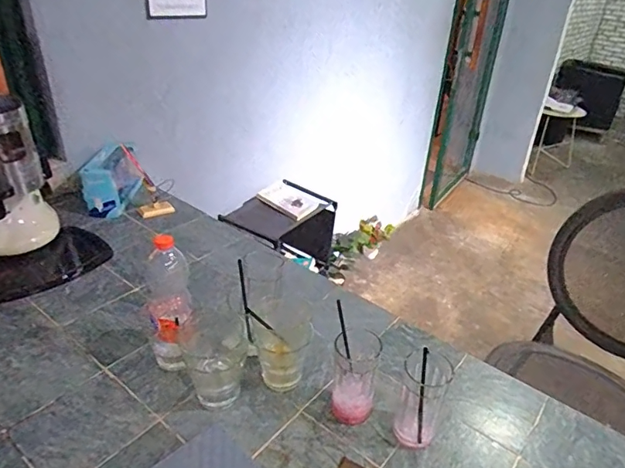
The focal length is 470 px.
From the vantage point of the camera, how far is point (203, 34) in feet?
5.377

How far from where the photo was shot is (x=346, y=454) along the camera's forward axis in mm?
674

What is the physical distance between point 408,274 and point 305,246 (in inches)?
44.83

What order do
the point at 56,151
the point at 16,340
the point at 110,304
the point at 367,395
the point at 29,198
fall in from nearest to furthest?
the point at 367,395 < the point at 16,340 < the point at 110,304 < the point at 29,198 < the point at 56,151

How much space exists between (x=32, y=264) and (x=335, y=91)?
1616 millimetres

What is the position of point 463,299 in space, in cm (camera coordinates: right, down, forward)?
(88.2, 38.1, 265.0)

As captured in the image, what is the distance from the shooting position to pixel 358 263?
113.99 inches

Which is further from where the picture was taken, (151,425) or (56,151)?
(56,151)

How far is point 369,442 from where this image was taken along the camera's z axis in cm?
68.9

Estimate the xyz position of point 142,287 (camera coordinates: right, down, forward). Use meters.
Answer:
(-0.351, 0.112, 0.997)

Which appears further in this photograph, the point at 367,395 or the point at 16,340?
the point at 16,340

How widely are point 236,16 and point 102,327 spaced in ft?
4.080

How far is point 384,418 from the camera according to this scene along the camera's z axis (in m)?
0.724

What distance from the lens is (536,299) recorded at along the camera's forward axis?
8.694ft

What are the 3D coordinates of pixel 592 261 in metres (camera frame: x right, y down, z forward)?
(0.700, 0.069, 1.115)

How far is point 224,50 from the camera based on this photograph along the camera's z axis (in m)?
1.769

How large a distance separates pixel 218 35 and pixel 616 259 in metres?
1.455

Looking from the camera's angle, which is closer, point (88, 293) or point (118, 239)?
point (88, 293)

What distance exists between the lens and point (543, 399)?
0.769m

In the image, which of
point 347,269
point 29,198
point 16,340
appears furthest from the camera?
point 347,269

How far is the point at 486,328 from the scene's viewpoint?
249.4 centimetres

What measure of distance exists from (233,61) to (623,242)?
1.484 meters

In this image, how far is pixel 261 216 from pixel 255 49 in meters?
0.666
